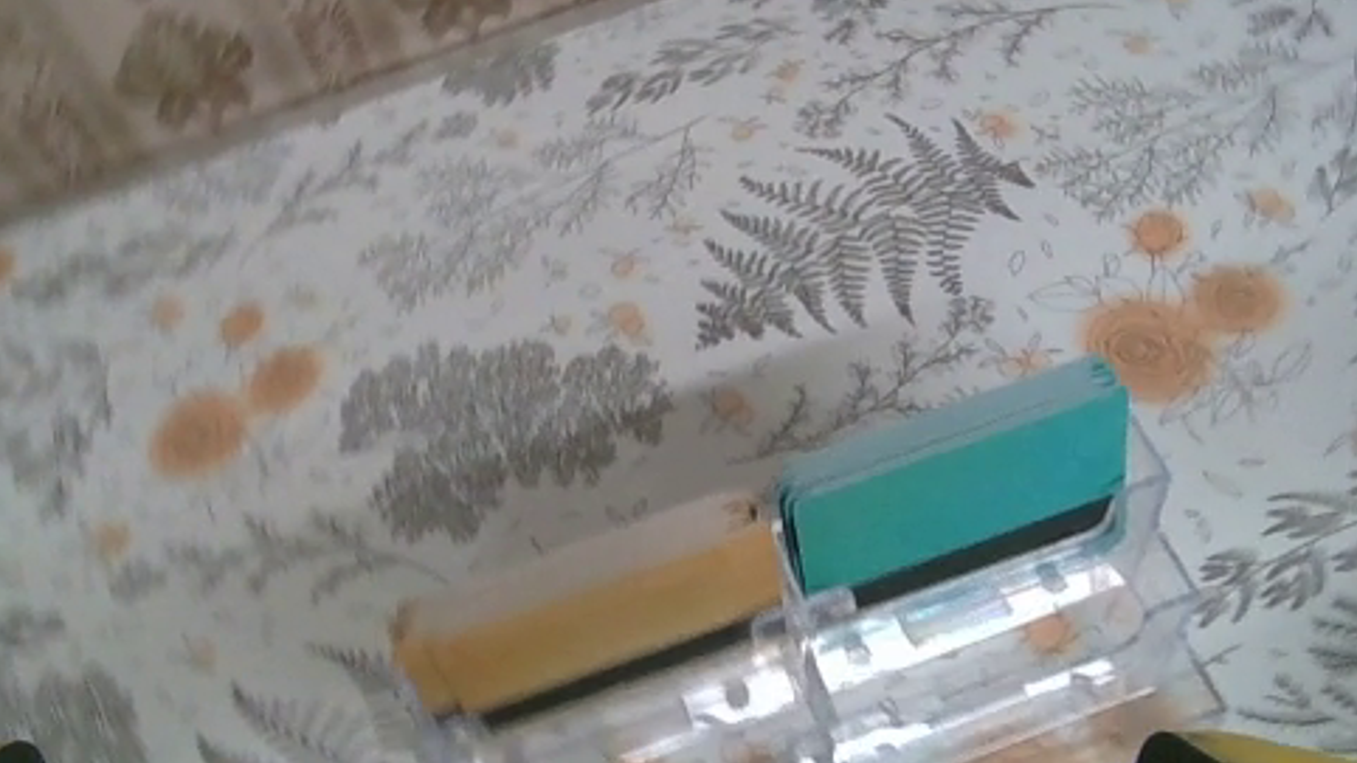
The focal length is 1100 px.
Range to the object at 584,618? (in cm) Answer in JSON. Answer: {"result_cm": 26}
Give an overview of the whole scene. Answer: A clear plastic holder with two compartments sits on a white surface patterned with grey plants and orange flowers. One compartment holds a stack with a teal face, and the other holds a stack with a yellow-orange face. A brownish patterned area is visible in the top left corner.
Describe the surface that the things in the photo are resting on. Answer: It is a white surface printed with grey ferns and foliage and orange flowers.
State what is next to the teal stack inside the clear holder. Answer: A yellow-orange stack is next to the teal stack, to its left.
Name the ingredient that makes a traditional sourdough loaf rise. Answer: A sourdough starter
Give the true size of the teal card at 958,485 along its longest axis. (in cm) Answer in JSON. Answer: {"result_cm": 9}
